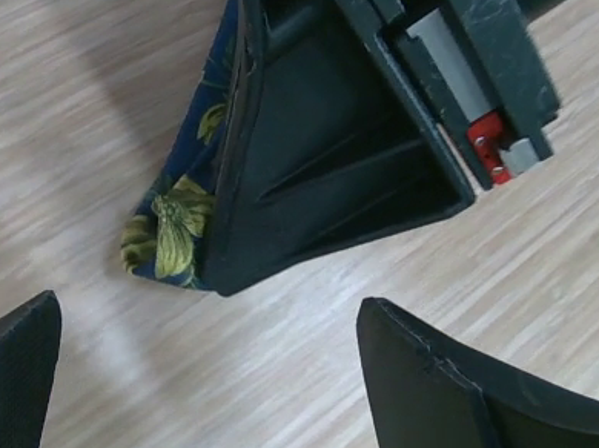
> Between point <438, 126> and point <549, 62>, how much farther out is the latter? Tell me briefly.
Point <549, 62> is 155 mm farther back.
